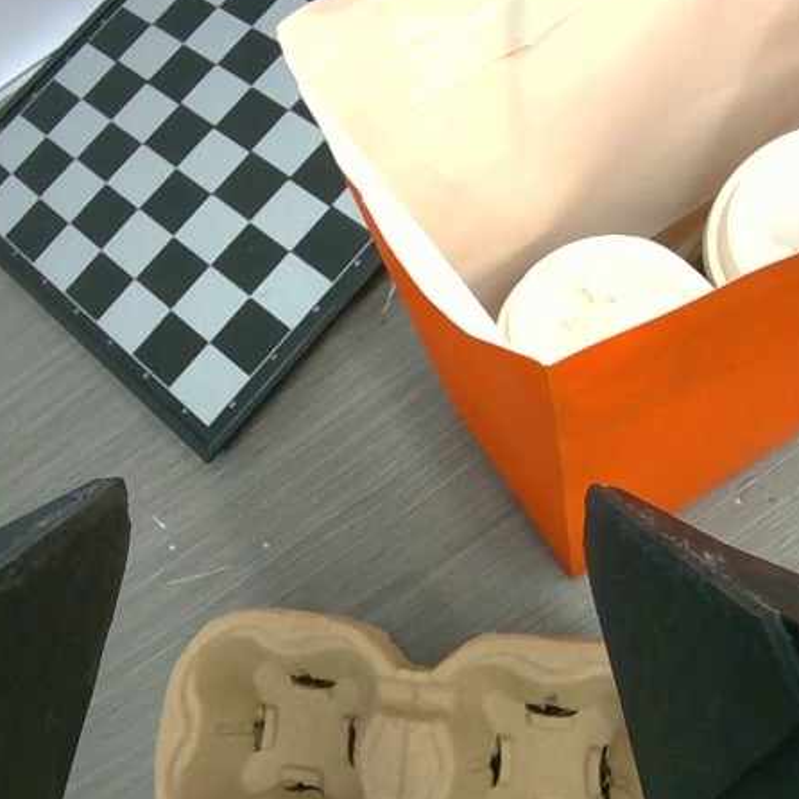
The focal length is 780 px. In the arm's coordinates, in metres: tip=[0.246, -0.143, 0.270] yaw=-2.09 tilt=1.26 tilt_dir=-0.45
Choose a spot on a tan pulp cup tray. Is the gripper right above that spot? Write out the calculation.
Tan pulp cup tray: at (414, 735)
Where the gripper would land: (485, 632)
Offset right in the image: about -0.023 m
Offset up in the image: about -0.044 m
Image right, in the arm's axes = (cos(yaw), sin(yaw)) = (cos(-2.09), sin(-2.09)) = (-0.496, -0.868)
Image up, in the arm's axes = (-sin(yaw), cos(yaw)) = (0.868, -0.496)
Move = offset right * image right + offset up * image up = -0.023 * (-0.496, -0.868) + (-0.044) * (0.868, -0.496) = (-0.027, 0.042) m
Target = tip + move = (0.246, -0.143) + (-0.027, 0.042) = (0.219, -0.101) m
Distance to move = sqrt((-0.027)^2 + 0.042^2) = 0.050 m
Lined up (within 0.02 m)? 0.050 >= 0.02, so no
